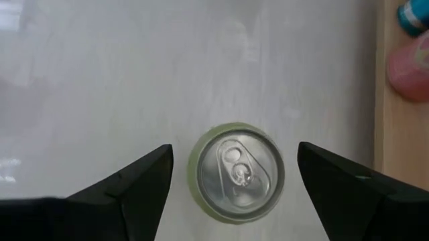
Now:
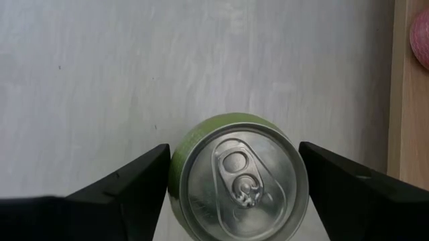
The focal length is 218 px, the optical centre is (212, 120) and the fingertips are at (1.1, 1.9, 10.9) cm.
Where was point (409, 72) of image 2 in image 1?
[389, 98]
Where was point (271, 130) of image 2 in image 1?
[260, 134]
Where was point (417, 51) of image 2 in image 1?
[393, 81]
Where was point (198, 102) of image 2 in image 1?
[214, 117]
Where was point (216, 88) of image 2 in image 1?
[229, 106]
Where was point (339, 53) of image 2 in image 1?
[334, 82]
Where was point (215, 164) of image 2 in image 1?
[219, 156]
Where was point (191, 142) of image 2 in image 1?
[202, 142]
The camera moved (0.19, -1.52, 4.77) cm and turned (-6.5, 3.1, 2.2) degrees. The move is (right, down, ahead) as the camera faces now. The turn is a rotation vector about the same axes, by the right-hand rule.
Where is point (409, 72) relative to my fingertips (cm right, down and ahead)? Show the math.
Match in image 1: (389, 98)
Lens distortion: small
With the camera's turn undone = (389, 98) rotated by (6.5, -3.1, -2.2) degrees = (372, 68)
Shift in x = 372 − 409 = -37 px
Pixels from centre = 372 − 212 = 160 px
Depth = (focal length × move right − pixels from centre × move ahead) / shift = (218 × 0.19 − 160 × 4.77) / (-37) = (41.42 − 763.2) / (-37) = -721.78 / (-37) = 19.5 cm
Right of the camera ≈ 17.9 cm
Down from the camera ≈ -4.3 cm
From the fingertips = (right, down, depth) − fingertips = (17.9, -4.3, 19.5) − (1.1, 1.9, 10.9) = (16.8, -6.2, 8.6) cm
Between the fingers? no
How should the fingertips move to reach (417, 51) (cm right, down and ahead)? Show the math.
Match in image 1: (393, 81)
Lens distortion: small
With the camera's turn undone = (393, 81) rotated by (6.5, -3.1, -2.2) degrees = (377, 50)
Shift in x = 377 − 417 = -40 px
Pixels from centre = 377 − 212 = 165 px
Depth = (focal length × move right − pixels from centre × move ahead) / shift = (218 × 0.19 − 165 × 4.77) / (-40) = (41.42 − 787.05) / (-40) = -745.63 / (-40) = 18.6 cm
Right of the camera ≈ 17.8 cm
Down from the camera ≈ -6.0 cm
From the fingertips = (right, down, depth) − fingertips = (17.8, -6.0, 18.6) − (1.1, 1.9, 10.9) = (16.7, -7.9, 7.7) cm
Between the fingers? no
